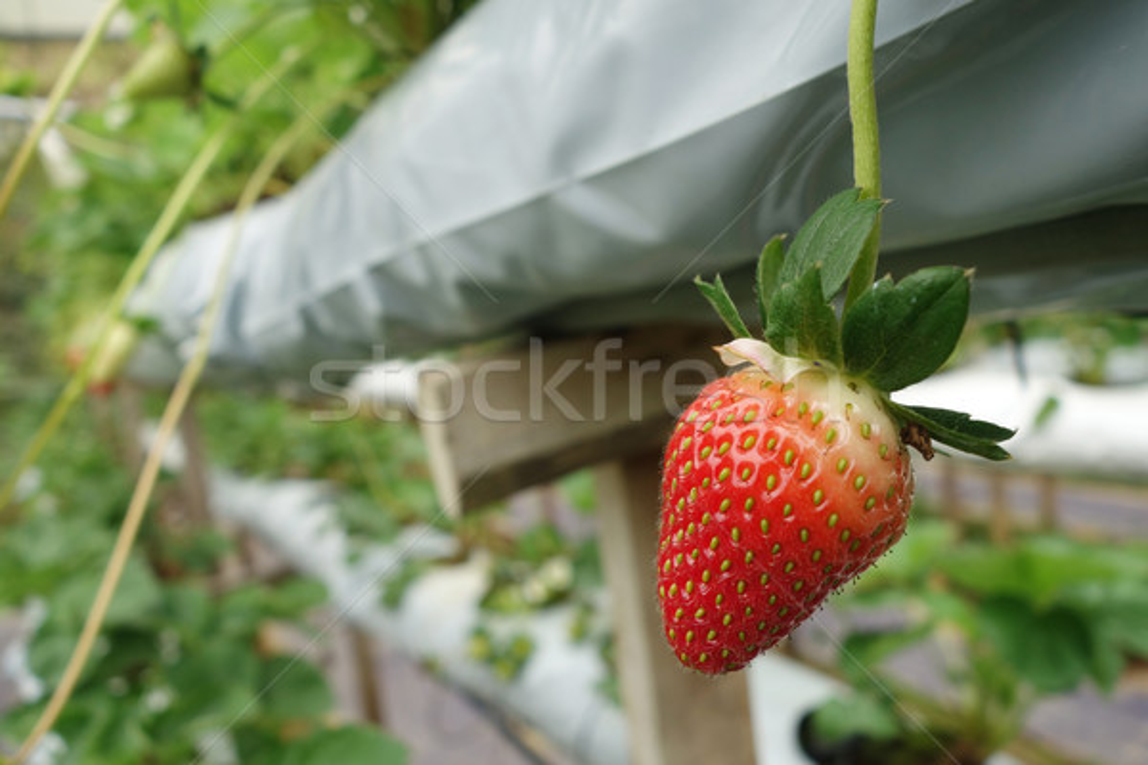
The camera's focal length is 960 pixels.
> how far apart the green foliage at pixel [871, 320] and the dark green leaf at pixel [905, 327]
Report lengths in mm.
4 mm.
> What is the distance between the camera and the dark green leaf at pixel [905, 327]?
A: 62 mm
B: 37 mm
C: 105 mm
D: 175 mm
C
> what is distance of the spot at pixel [511, 180] to the camera
A: 166 mm
B: 83 mm
C: 41 mm
D: 333 mm
A
> is the camera less than 200 mm away from the green foliage at pixel [871, 320]
A: No
B: Yes
B
> From this vantage point, how far off is the ripe strawberry at pixel [804, 440]?
A: 203 mm
B: 122 mm
C: 74 mm
B
> How far is the ripe strawberry at pixel [804, 440] to the spot at pixel [775, 486], in mm?
7 mm.
